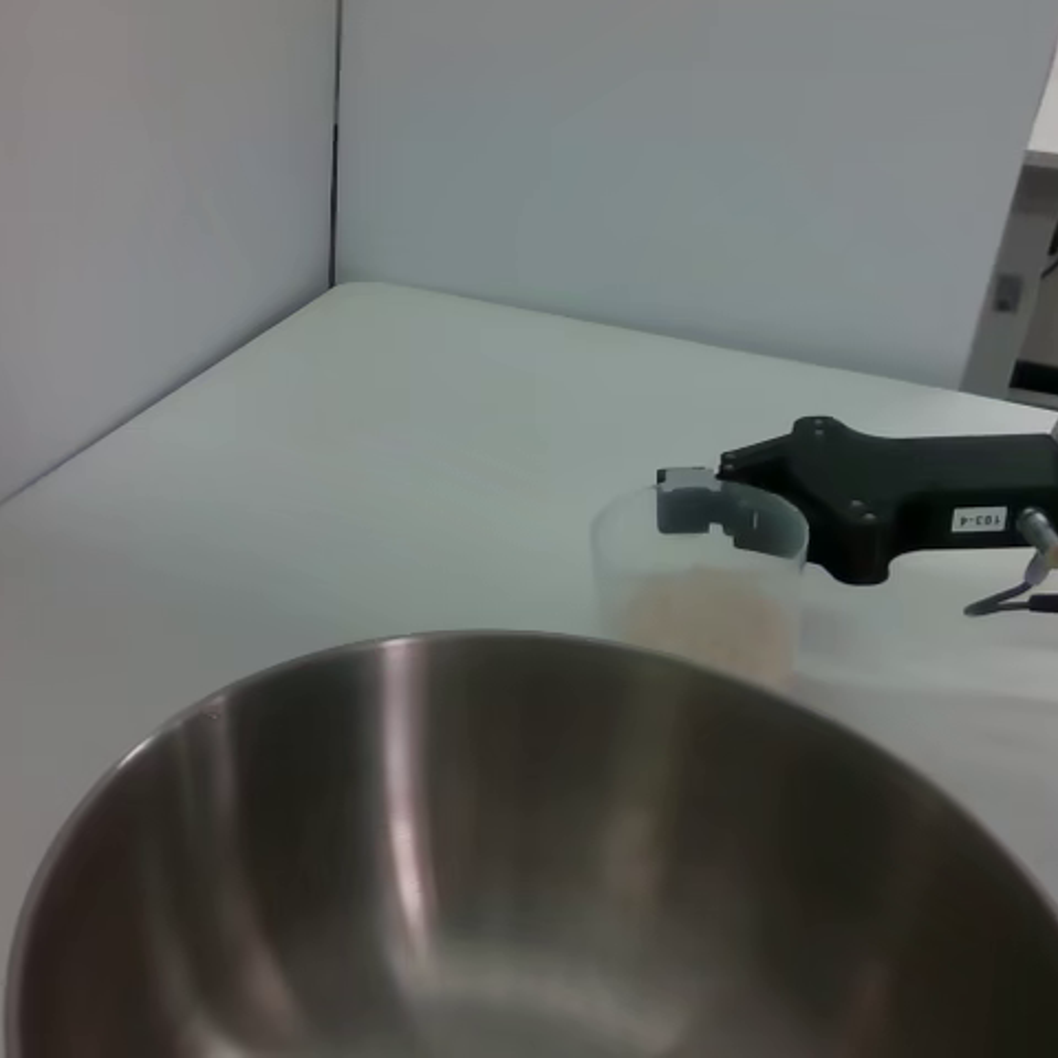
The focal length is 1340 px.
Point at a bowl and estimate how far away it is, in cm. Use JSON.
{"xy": [543, 884], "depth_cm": 39.0}
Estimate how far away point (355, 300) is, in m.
0.852
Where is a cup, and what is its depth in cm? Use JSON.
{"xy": [702, 591], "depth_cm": 46.7}
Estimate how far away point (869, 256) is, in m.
0.760
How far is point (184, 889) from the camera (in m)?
0.338
